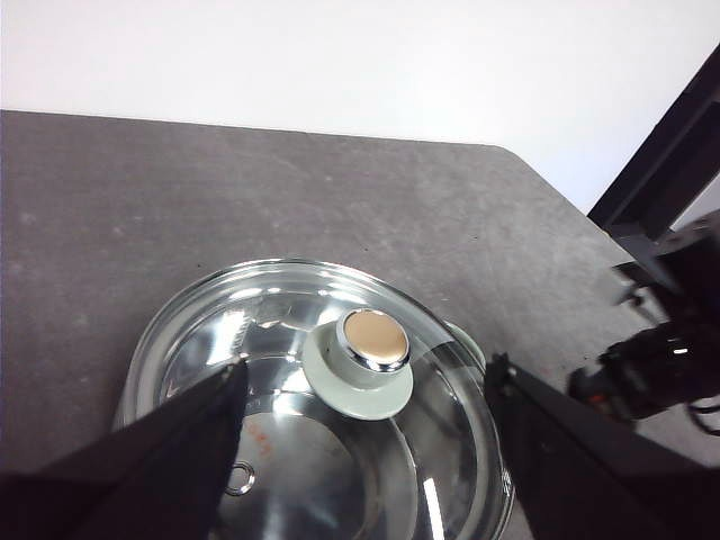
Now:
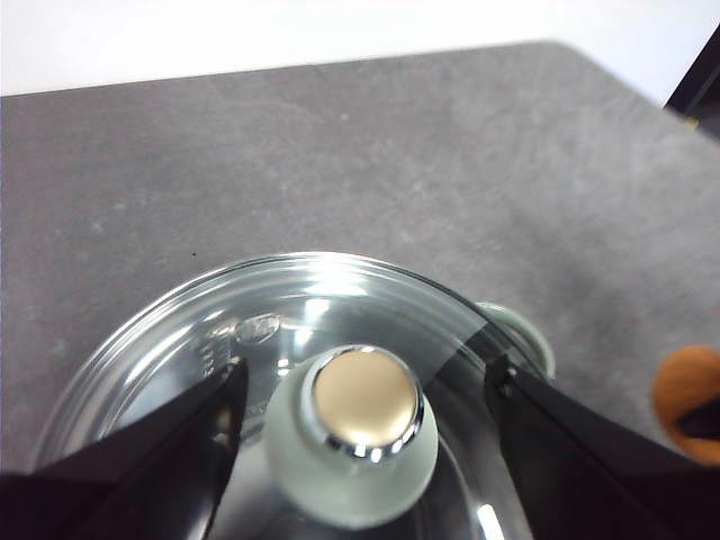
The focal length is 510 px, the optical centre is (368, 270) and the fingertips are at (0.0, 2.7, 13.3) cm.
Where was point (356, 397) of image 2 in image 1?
[370, 337]
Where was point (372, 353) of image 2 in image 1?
[381, 316]
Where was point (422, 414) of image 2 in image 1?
[407, 360]
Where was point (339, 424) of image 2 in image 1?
[359, 349]
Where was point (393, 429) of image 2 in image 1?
[390, 358]
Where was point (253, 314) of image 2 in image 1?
[273, 301]
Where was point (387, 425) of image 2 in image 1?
[387, 356]
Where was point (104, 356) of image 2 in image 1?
[159, 319]
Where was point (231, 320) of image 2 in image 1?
[256, 302]
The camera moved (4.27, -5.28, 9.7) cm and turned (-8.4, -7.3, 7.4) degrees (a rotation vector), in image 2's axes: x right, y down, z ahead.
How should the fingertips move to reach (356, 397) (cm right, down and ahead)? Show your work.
Same point in image 1: (370, 337)
Lens distortion: small
Corrected for the turn = (370, 337) rotated by (8.4, 7.3, -7.4) degrees = (439, 257)
Parallax in y = 257 − 397 = -140 px
Pixels from centre = 257 − 270 = -13 px
Depth = (focal length × move down − pixels from centre × move ahead) ÷ parallax = (510 × (-5.28) − (-13) × 9.7) ÷ (-140) = (-2692.8 − (-126.1)) ÷ (-140) = -2566.7 ÷ (-140) = 18.3 cm
Right of the camera = (x − centre x) × depth ÷ focal length = (356 − 368) × 18.3 ÷ 510 = -0.4 cm
Down from the camera = (y − centre y) × depth ÷ focal length = (397 − 270) × 18.3 ÷ 510 = 4.6 cm
Offset = (right, down, depth) − fingertips = (-0.4, 4.6, 18.3) − (0.0, 2.7, 13.3) = (-0.4, 1.9, 5.0) cm
Between the fingers? no
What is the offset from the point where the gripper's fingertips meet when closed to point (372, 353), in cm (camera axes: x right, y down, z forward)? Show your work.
Same point in image 1: (381, 316)
Lens distortion: small
Corrected for the turn = (381, 316) rotated by (8.4, 7.3, -7.4) degrees = (447, 235)
Parallax in y = 235 − 353 = -118 px
Pixels from centre = 235 − 270 = -35 px
Depth = (focal length × move down − pixels from centre × move ahead) ÷ parallax = (510 × (-5.28) − (-35) × 9.7) ÷ (-118) = (-2692.8 − (-339.5)) ÷ (-118) = -2353.3 ÷ (-118) = 19.9 cm
Right of the camera = (x − centre x) × depth ÷ focal length = (372 − 368) × 19.9 ÷ 510 = 0.2 cm
Down from the camera = (y − centre y) × depth ÷ focal length = (353 − 270) × 19.9 ÷ 510 = 3.2 cm
Offset = (right, down, depth) − fingertips = (0.2, 3.2, 19.9) − (0.0, 2.7, 13.3) = (0.2, 0.5, 6.6) cm
Between the fingers? no
